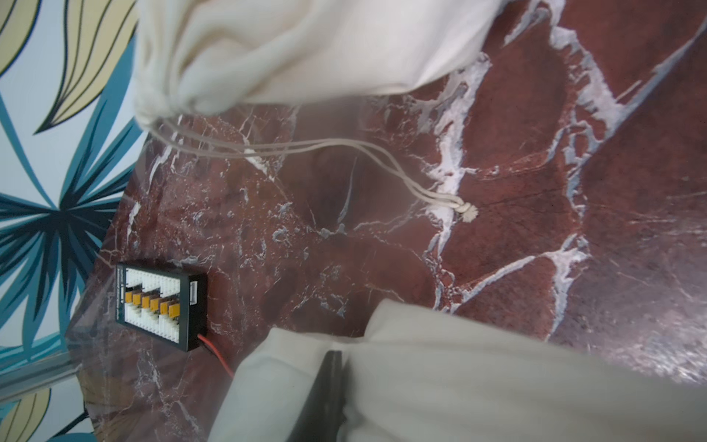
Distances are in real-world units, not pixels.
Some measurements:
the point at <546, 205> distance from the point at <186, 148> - 32 cm.
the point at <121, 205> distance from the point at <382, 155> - 36 cm.
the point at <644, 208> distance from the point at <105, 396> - 59 cm.
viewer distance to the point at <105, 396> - 35 cm.
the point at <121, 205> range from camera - 33 cm.
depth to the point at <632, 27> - 12 cm.
